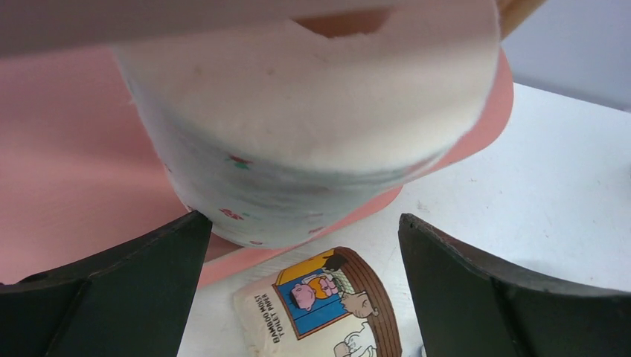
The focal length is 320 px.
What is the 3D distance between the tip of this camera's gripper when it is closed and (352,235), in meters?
0.250

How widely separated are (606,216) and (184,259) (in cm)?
65.4

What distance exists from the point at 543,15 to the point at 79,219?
0.579m

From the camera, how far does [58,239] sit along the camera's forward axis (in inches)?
5.66

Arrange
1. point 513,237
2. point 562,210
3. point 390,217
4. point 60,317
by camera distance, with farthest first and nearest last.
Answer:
point 562,210, point 513,237, point 390,217, point 60,317

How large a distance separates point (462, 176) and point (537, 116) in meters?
0.219

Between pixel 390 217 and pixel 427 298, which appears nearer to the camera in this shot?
pixel 427 298

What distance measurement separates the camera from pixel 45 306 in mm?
60

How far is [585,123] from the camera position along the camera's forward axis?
0.577m

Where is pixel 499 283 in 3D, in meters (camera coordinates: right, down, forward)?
(0.041, 0.022, 0.070)

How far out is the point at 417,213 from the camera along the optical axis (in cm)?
42.4

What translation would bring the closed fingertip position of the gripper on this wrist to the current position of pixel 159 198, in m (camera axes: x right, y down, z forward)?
(-0.072, -0.009, 0.012)

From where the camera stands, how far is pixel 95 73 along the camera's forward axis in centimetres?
17.4

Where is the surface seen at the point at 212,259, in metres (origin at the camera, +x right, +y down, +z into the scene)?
(-0.051, 0.039, 0.162)

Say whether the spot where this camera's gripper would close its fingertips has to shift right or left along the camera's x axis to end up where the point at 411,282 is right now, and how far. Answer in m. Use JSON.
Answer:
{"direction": "right", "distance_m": 0.045}

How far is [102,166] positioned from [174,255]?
0.264ft

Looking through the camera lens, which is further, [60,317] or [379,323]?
[379,323]

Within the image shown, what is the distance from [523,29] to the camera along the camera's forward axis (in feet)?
1.533

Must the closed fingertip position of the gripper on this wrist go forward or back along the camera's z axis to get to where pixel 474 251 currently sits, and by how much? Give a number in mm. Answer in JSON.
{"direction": "back", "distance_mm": 53}

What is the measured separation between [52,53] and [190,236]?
0.445ft

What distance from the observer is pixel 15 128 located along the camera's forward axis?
0.154m

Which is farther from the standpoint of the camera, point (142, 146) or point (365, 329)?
point (365, 329)

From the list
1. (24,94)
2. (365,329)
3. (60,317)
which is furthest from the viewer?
(365,329)

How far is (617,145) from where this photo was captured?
580 mm

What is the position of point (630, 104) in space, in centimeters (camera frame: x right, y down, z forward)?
(60.9, -15.0, 61.3)

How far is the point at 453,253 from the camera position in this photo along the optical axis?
93mm

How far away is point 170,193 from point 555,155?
60.2 centimetres
